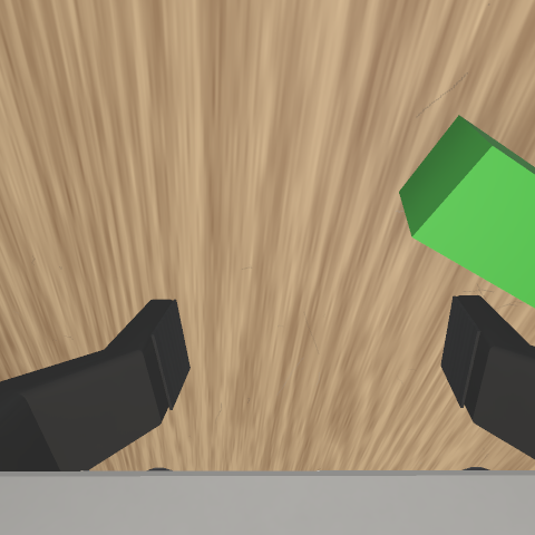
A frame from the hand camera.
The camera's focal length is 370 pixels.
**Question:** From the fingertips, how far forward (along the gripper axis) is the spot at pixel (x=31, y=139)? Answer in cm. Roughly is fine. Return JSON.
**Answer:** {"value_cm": 9}

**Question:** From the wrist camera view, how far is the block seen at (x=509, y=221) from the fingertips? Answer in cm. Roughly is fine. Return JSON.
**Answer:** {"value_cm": 8}

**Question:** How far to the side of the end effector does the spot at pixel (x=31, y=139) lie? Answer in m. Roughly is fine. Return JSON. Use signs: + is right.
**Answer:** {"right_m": -0.12}

